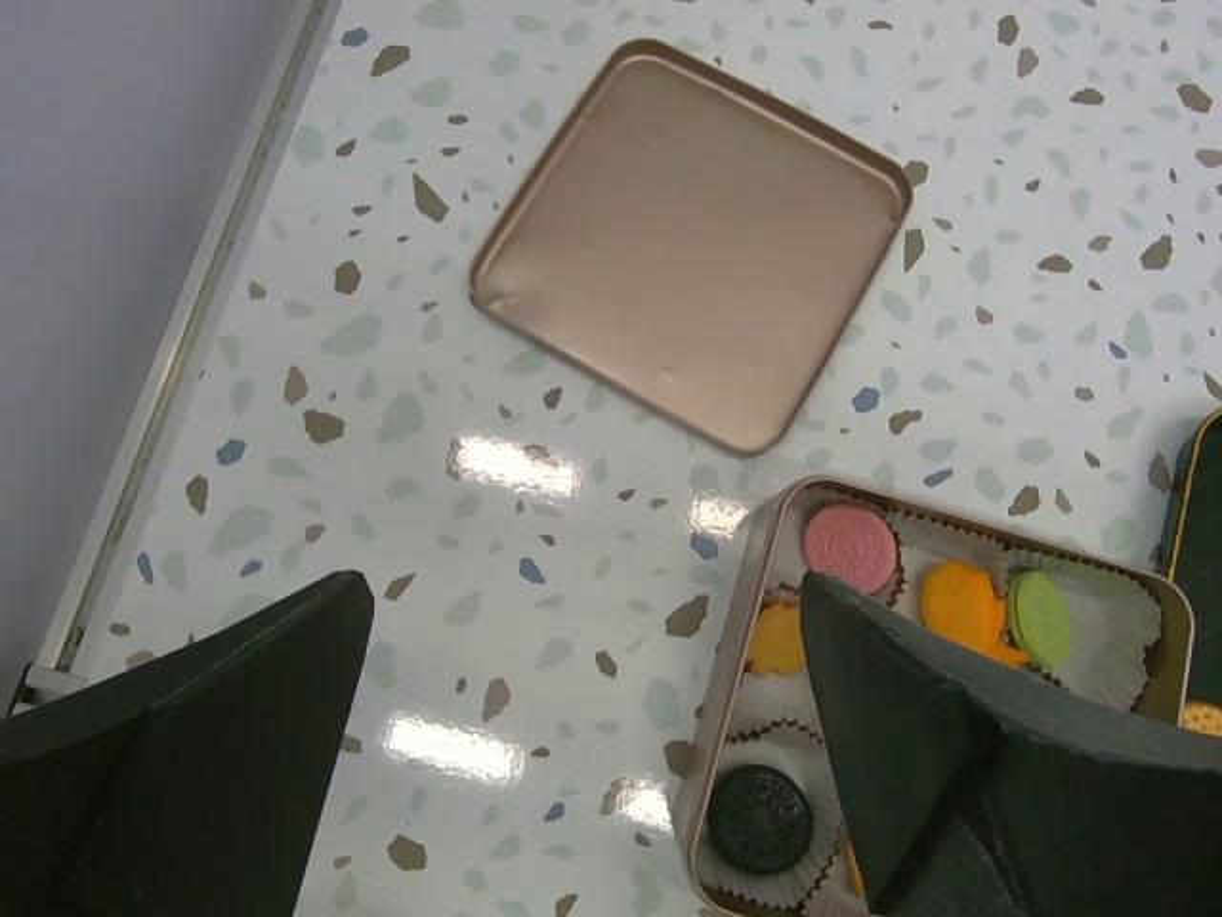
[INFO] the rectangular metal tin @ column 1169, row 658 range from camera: 32.2 cm.
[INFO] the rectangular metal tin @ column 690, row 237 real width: 18.9 cm.
